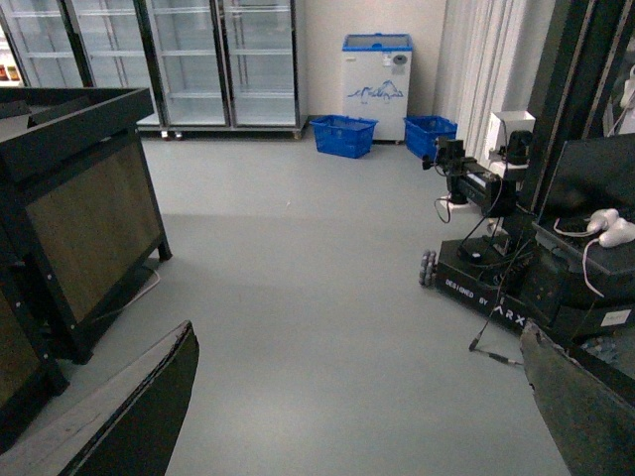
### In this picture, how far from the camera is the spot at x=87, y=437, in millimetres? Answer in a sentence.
The distance between the lens and the spot at x=87, y=437 is 63 mm.

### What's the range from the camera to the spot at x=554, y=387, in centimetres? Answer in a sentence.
From the lens, the spot at x=554, y=387 is about 9 cm away.

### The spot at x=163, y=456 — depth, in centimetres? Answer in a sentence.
The spot at x=163, y=456 lies at roughly 8 cm from the camera.

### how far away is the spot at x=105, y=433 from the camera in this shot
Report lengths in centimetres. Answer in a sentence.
The z-distance from the camera to the spot at x=105, y=433 is 7 cm.

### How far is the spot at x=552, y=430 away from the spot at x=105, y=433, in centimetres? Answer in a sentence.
A straight line from the spot at x=552, y=430 to the spot at x=105, y=433 would be 9 cm long.

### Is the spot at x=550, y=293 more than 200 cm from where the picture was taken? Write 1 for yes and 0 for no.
0

